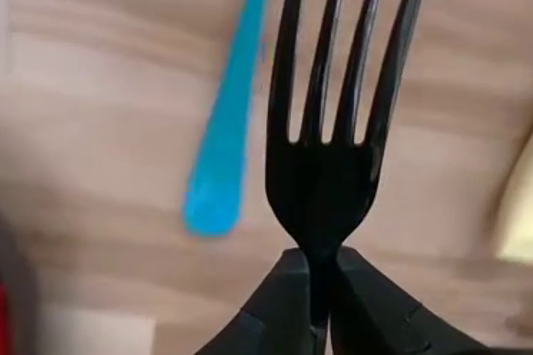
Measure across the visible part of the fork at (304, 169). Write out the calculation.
Physical span ~ 2.5 cm
Endpoints: (265, 160), (376, 186)
Span in the image = sqrt((376 - 265)**2 + (186 - 160)**2) = 114 px
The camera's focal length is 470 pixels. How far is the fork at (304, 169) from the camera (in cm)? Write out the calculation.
Depth = focal length * physical span / span in the image = 470 * 2.5 / 114 = 10.3 cm
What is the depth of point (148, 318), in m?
0.19
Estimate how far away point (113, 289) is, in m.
0.18
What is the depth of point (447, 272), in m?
0.18
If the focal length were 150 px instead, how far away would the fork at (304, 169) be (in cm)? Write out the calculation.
Depth = focal length * physical span / span in the image = 150 * 2.5 / 114 = 3.3 cm
